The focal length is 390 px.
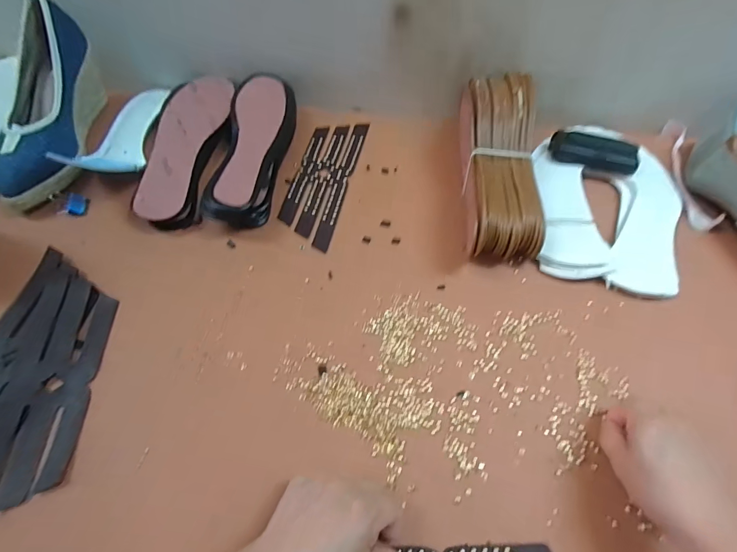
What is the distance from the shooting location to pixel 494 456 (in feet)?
1.123

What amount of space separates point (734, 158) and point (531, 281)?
26.6 cm

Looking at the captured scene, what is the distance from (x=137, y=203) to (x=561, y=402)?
1.566 feet

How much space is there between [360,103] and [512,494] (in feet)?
1.638

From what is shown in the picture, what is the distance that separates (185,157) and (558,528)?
521 mm

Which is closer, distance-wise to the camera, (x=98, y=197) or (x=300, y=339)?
(x=300, y=339)

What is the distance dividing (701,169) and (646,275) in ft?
0.561

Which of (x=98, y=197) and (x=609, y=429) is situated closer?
(x=609, y=429)

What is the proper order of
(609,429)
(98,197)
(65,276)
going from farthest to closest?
(98,197) → (65,276) → (609,429)

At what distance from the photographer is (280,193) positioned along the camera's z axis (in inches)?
18.46

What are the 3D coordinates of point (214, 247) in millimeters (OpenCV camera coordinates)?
(-169, -32, 433)

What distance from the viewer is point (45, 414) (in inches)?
13.20

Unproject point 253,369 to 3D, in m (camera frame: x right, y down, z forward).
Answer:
(-0.108, 0.088, 0.368)

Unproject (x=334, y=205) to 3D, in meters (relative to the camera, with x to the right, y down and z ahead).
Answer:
(-0.040, -0.085, 0.471)

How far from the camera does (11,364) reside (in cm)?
34.8

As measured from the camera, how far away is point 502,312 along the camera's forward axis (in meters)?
0.414

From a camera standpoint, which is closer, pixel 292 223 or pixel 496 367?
pixel 496 367

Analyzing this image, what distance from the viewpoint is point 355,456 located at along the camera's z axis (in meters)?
0.338

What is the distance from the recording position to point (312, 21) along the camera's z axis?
48.2 cm

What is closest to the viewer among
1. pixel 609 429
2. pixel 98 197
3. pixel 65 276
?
pixel 609 429

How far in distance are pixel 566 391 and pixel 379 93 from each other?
0.437 metres

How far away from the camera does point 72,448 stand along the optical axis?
12.87 inches

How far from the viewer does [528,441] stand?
351 mm
